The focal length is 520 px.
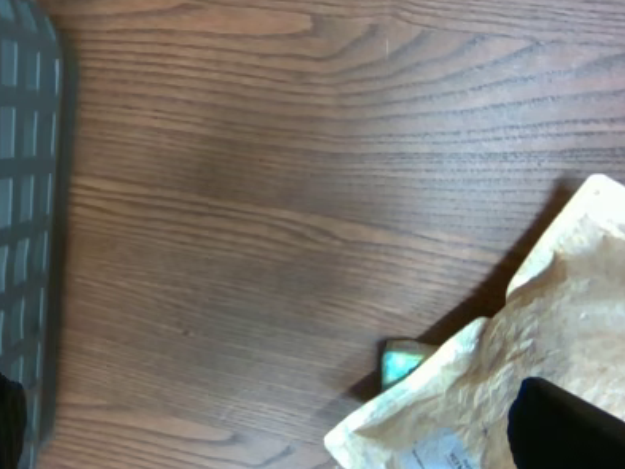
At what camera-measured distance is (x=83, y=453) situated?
0.376m

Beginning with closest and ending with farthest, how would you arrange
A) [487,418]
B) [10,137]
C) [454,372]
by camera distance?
[10,137] → [487,418] → [454,372]

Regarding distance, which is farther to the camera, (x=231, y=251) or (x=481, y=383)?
(x=231, y=251)

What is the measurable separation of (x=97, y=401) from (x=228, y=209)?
0.175 meters

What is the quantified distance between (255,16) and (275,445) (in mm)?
287

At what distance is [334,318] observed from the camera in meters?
0.344

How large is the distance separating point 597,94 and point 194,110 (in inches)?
9.48

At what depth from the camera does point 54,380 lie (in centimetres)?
36.2

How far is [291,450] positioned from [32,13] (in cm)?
31.8

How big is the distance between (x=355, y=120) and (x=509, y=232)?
116 millimetres

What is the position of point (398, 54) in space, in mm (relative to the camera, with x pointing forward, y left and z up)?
(315, -51, 109)

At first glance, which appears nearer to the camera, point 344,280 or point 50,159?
point 50,159

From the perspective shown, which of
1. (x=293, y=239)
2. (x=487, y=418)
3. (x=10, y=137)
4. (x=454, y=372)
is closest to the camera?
(x=10, y=137)

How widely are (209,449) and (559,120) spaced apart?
31.4 centimetres

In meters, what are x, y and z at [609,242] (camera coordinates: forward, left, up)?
(0.283, -0.153, -0.004)

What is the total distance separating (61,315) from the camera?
1.179ft

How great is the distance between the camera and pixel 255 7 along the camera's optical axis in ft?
1.042

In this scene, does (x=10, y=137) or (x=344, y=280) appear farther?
(x=344, y=280)

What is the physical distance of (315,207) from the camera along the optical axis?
1.094ft

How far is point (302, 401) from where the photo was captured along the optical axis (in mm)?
354

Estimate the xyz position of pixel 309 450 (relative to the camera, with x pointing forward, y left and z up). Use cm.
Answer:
(35.9, 0.3, -14.8)

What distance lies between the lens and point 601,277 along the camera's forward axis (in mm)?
272

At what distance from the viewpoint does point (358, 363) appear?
34.7 cm
